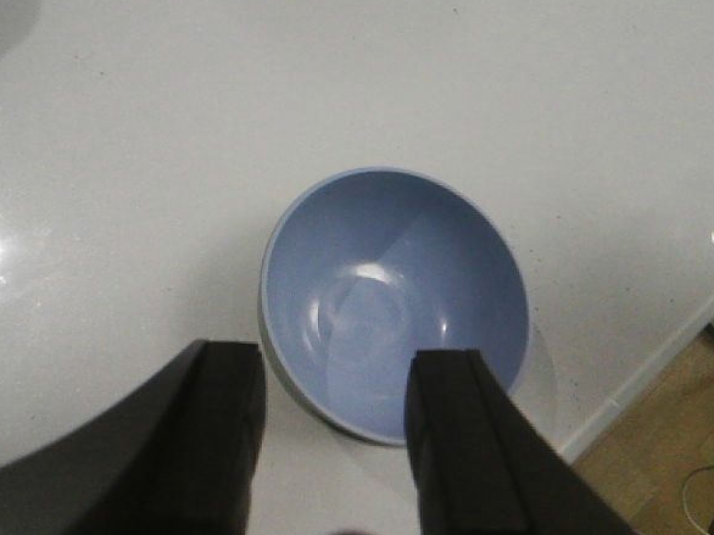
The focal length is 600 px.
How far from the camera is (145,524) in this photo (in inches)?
3.08

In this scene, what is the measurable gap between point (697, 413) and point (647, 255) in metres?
0.967

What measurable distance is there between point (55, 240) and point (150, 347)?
83 mm

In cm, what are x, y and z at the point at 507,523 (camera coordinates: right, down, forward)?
(1.8, 3.1, 7.4)

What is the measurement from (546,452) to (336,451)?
248 millimetres

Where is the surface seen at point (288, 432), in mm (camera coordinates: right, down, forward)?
(-37, 87, 320)

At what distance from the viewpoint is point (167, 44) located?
0.387 m

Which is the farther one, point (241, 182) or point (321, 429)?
point (241, 182)

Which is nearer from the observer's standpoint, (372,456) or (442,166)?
(372,456)

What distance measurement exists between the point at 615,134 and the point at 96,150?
340mm

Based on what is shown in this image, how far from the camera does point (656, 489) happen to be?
1122 millimetres

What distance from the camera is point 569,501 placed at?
0.076m

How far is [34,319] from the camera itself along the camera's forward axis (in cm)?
31.9

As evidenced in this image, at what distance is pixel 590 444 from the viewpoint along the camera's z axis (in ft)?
1.124

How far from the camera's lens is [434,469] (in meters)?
0.086

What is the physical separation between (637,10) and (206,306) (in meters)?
0.389

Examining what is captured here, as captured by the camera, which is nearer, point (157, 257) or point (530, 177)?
point (157, 257)

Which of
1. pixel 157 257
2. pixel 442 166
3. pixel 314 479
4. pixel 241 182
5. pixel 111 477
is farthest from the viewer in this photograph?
pixel 442 166

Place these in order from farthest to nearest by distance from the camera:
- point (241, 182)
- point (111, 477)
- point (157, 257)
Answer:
point (241, 182), point (157, 257), point (111, 477)

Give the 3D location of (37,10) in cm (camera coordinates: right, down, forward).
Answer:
(-20.7, -16.6, 38.0)

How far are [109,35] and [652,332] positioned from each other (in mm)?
389

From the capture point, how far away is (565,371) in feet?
1.162

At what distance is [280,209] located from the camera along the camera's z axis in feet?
1.184
